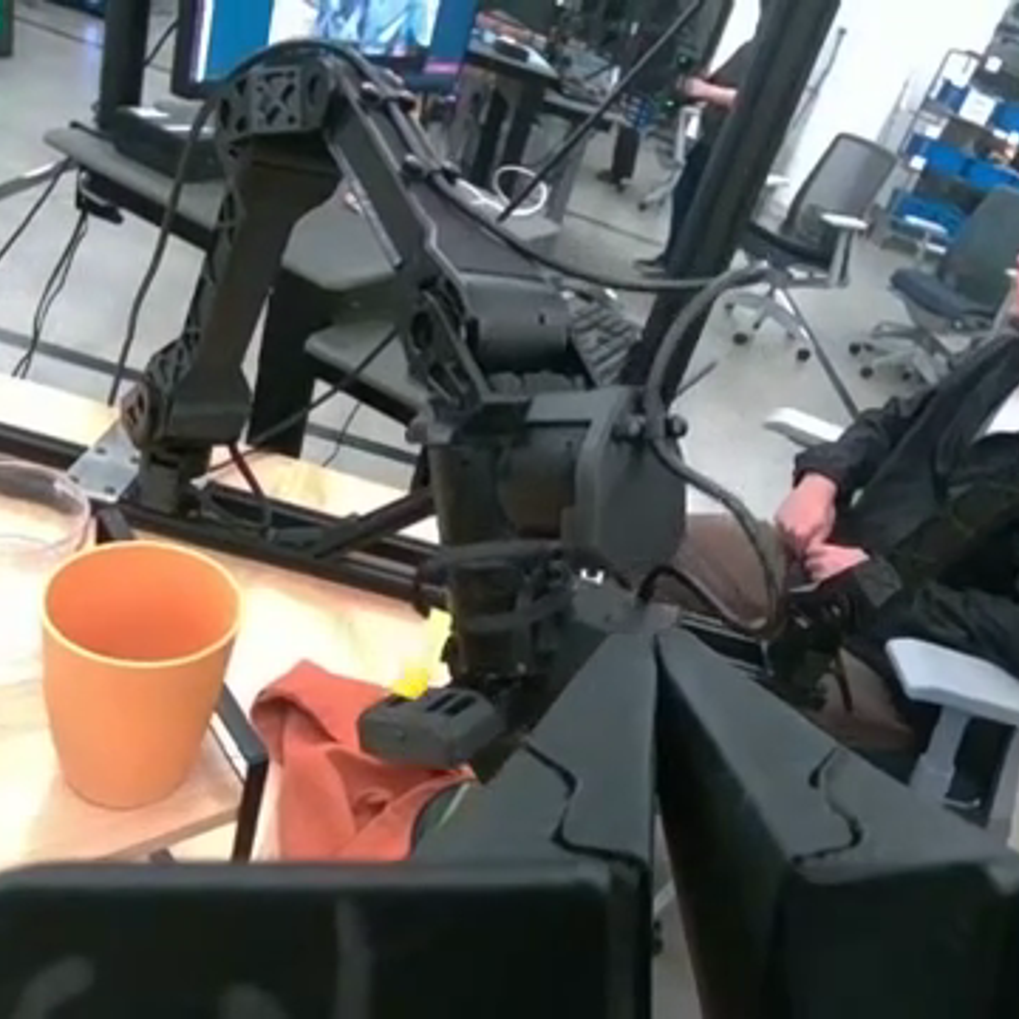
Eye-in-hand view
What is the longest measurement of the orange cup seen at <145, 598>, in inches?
4.7 in or so.

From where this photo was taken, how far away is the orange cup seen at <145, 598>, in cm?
Depth: 41.7 cm.

